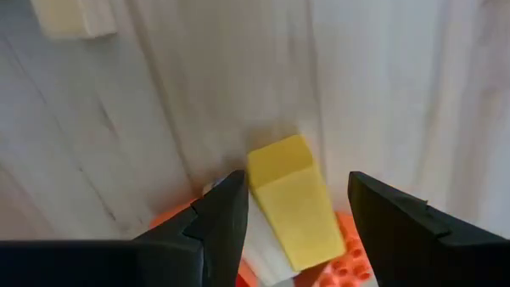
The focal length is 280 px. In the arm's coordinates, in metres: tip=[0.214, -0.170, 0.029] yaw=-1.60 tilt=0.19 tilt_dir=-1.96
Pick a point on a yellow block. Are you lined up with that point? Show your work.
Yellow block: at (288, 197)
Spot straight below the gripper: (293, 162)
Error right in the image ≈ -0.003 m
Error up in the image ≈ -0.015 m
Image right, in the arm's axes = (cos(yaw), sin(yaw)) = (cos(-1.60), sin(-1.60)) = (-0.029, -1.000)
Image up, in the arm's axes = (-sin(yaw), cos(yaw)) = (1.000, -0.029)
Move = error right × image right + error up × image up = -0.003 × (-0.029, -1.000) + (-0.015) × (1.000, -0.029) = (-0.015, 0.003) m
Goal = tip + move = (0.214, -0.170) + (-0.015, 0.003) = (0.199, -0.167) m
Length of the move = √((-0.015)² + 0.003²) = 0.015 m
Lined up (within 0.02 m)? 0.015 < 0.02, so yes
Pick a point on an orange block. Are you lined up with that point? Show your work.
Orange block: at (348, 266)
Spot straight below the gripper: (293, 162)
Error right in the image ≈ 0.038 m
Error up in the image ≈ -0.079 m
Image right, in the arm's axes = (cos(yaw), sin(yaw)) = (cos(-1.60), sin(-1.60)) = (-0.029, -1.000)
Image up, in the arm's axes = (-sin(yaw), cos(yaw)) = (1.000, -0.029)
Move = error right × image right + error up × image up = 0.038 × (-0.029, -1.000) + (-0.079) × (1.000, -0.029) = (-0.080, -0.036) m
Goal = tip + move = (0.214, -0.170) + (-0.080, -0.036) = (0.134, -0.206) m
Length of the move = √((-0.080)² + (-0.036)²) = 0.088 m
Lined up (within 0.02 m)? 0.088 ≥ 0.02, so no
